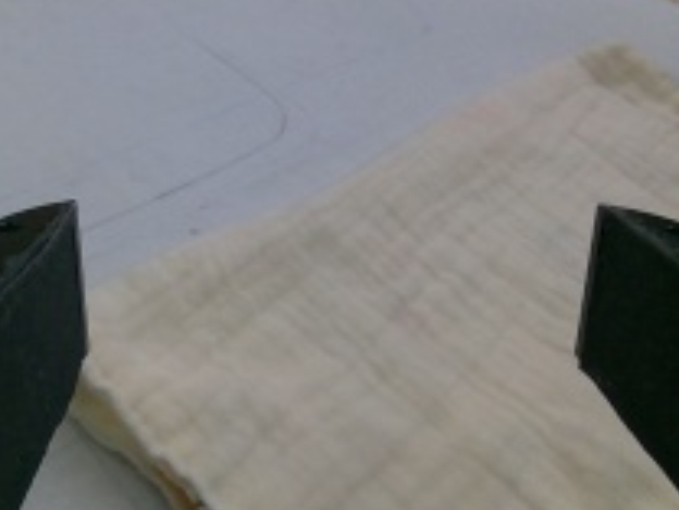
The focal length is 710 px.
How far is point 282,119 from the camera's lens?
10.65 inches

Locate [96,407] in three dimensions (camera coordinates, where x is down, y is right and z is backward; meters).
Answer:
(0.035, -0.056, -0.160)

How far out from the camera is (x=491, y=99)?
12.60 inches

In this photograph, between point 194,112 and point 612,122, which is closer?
point 194,112

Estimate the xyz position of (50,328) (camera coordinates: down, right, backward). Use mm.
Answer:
(9, -36, -85)

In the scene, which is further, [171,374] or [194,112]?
[194,112]

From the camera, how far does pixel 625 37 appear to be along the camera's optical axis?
41.0cm

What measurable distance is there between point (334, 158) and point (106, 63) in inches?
3.90

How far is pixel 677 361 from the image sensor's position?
8.5 cm

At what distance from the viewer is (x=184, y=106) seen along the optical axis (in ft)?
0.86

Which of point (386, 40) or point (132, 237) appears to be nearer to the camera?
point (132, 237)

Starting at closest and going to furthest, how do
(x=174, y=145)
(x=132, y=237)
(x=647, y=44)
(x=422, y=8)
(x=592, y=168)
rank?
1. (x=132, y=237)
2. (x=174, y=145)
3. (x=592, y=168)
4. (x=422, y=8)
5. (x=647, y=44)

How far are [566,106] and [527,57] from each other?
0.149 ft

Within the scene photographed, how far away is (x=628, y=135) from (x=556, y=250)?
105 mm

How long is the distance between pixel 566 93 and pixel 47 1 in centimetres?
24.2

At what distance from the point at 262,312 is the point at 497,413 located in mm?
68

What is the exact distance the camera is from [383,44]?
33.7 cm

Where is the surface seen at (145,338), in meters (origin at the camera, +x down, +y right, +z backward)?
(0.022, -0.051, -0.182)

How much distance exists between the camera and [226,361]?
18.4cm

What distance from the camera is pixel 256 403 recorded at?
17.7cm

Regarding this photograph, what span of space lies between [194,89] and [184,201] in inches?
2.67

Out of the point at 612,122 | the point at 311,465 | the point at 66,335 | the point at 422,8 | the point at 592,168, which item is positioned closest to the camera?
the point at 66,335

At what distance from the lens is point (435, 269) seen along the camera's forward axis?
9.04 inches
